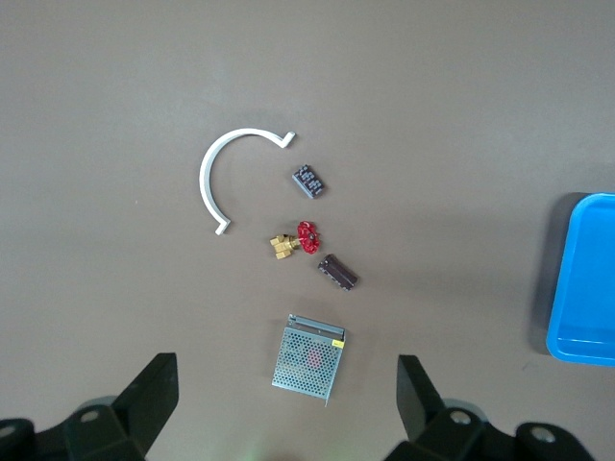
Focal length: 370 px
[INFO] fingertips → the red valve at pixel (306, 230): 408mm
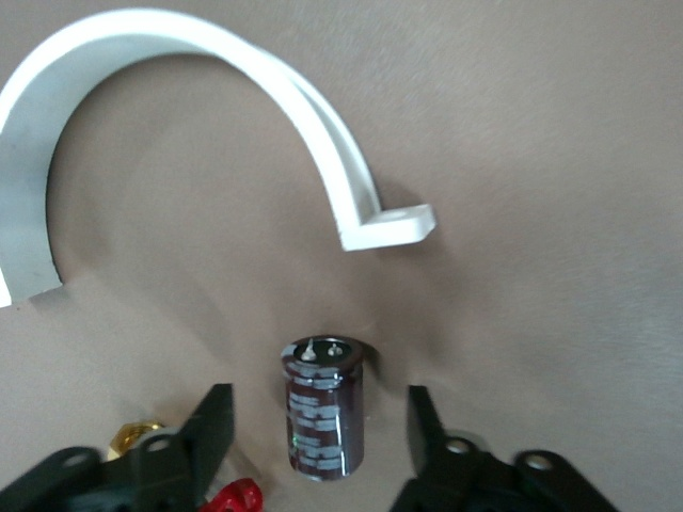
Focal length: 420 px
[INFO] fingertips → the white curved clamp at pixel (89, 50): 158mm
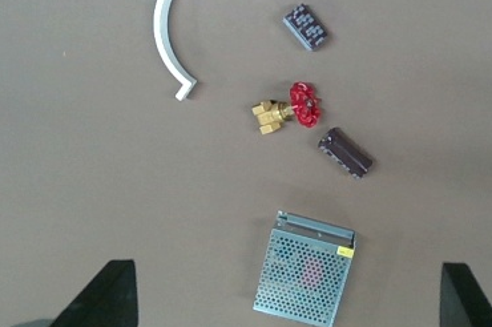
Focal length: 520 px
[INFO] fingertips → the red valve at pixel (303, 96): 407mm
